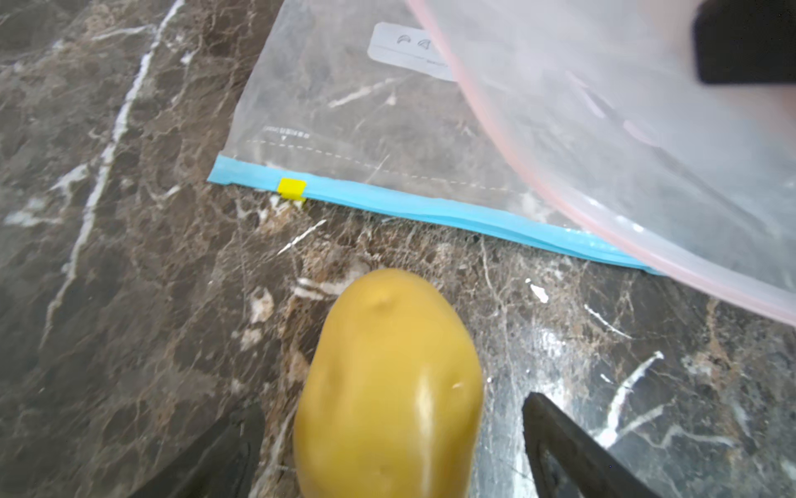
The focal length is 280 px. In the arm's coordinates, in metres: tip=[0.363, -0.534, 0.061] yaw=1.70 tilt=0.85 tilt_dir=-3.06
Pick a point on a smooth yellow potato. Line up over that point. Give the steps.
Smooth yellow potato: pixel (388, 416)
Spot straight below the gripper: (395, 405)
Offset right in the picture ~ -0.002 m
Offset up in the picture ~ -0.002 m
Picture right, in the arm's axes = (cos(yaw), sin(yaw)) = (cos(1.70), sin(1.70)) = (-0.129, 0.992)
Picture up, in the arm's axes = (-sin(yaw), cos(yaw)) = (-0.992, -0.129)
Move = offset right * picture right + offset up * picture up = -0.002 * (-0.129, 0.992) + (-0.002) * (-0.992, -0.129) = (0.002, -0.002) m
Goal = tip + move = (0.363, -0.534) + (0.002, -0.002) = (0.365, -0.536) m
Distance to move = sqrt(0.002**2 + (-0.002)**2) = 0.003 m
Lined up to begin with (within 0.02 m)? 0.003 < 0.02, so yes
